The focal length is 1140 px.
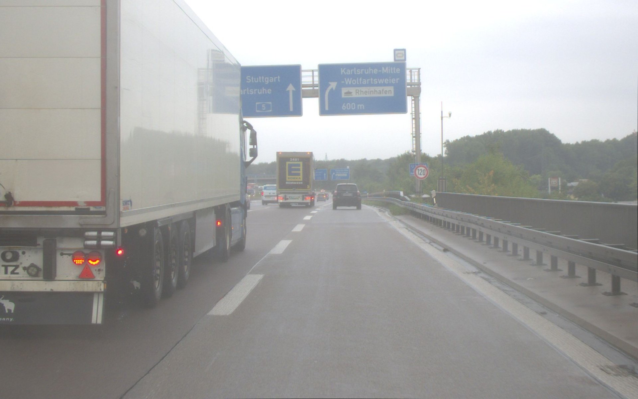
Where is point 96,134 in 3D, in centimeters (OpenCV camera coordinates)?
(-189, -52, 976)

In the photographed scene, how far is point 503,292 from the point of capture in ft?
52.6

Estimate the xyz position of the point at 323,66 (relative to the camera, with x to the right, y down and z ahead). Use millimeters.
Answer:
(473, -8715, 77583)

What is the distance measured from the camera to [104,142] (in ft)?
39.7

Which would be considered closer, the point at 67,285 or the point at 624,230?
the point at 67,285

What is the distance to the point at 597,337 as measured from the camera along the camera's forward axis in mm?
11007

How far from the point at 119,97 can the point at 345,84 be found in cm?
6780

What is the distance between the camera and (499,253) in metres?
23.1

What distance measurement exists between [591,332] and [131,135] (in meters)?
5.08

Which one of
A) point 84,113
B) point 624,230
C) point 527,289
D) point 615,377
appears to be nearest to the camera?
point 615,377

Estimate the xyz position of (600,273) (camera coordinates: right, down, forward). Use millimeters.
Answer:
(3766, 1034, 15110)

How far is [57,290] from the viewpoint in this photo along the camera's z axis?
9.74 meters

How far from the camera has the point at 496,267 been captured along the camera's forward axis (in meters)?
19.5

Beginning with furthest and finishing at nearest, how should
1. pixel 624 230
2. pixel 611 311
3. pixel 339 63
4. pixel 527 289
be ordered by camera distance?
pixel 339 63 → pixel 624 230 → pixel 527 289 → pixel 611 311

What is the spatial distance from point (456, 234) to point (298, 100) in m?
47.5

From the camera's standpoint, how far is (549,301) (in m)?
13.9

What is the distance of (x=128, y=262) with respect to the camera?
9.81 meters

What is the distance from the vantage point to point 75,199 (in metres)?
9.76

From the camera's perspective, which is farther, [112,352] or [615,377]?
[112,352]

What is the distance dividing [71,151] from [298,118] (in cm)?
6814

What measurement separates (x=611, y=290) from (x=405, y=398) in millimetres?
7357

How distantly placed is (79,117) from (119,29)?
0.91 m

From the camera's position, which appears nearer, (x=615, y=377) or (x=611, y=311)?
(x=615, y=377)
